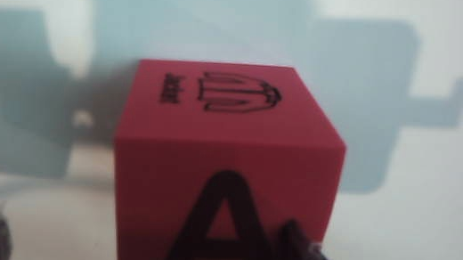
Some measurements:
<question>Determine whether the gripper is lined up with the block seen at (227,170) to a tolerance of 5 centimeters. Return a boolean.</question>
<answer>True</answer>
